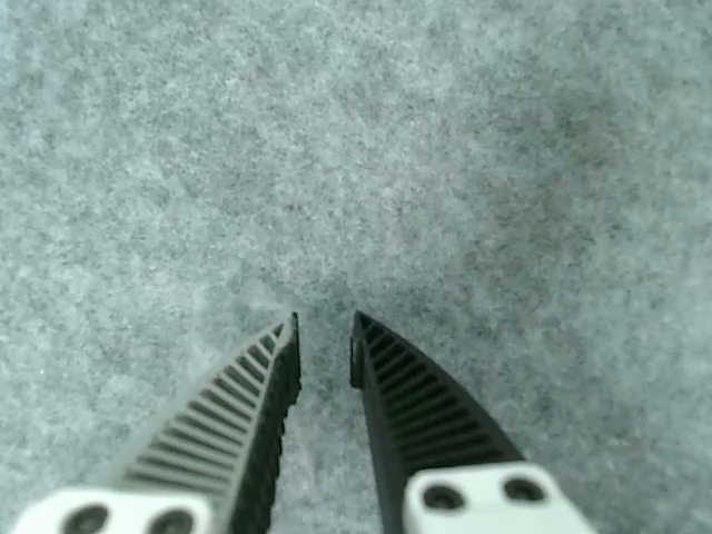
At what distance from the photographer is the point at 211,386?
10.1cm

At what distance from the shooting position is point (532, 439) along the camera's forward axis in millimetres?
145

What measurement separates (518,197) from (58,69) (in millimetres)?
129

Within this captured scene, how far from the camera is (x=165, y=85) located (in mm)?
135

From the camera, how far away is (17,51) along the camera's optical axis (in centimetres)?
13.4

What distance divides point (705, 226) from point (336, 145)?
109 mm

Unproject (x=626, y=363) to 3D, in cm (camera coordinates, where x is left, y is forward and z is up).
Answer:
(-7.8, 14.5, -2.7)

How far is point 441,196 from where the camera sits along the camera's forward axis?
14.0 centimetres

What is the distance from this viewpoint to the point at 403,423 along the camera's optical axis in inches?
3.36

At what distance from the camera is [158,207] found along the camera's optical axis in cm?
13.6

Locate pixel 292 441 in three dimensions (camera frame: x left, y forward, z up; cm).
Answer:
(1.8, 14.1, -4.8)

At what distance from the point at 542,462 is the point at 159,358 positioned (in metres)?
0.11

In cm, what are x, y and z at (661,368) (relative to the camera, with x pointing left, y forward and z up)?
(-8.9, 14.6, -2.9)

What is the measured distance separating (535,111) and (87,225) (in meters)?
0.13

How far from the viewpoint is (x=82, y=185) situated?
0.14 meters

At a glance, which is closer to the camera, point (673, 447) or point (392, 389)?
point (392, 389)

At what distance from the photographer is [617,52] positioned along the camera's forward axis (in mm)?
143

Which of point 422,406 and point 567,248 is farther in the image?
point 567,248

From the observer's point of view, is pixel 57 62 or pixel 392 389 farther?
pixel 57 62

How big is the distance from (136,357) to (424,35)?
119 millimetres

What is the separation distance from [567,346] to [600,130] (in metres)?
0.06
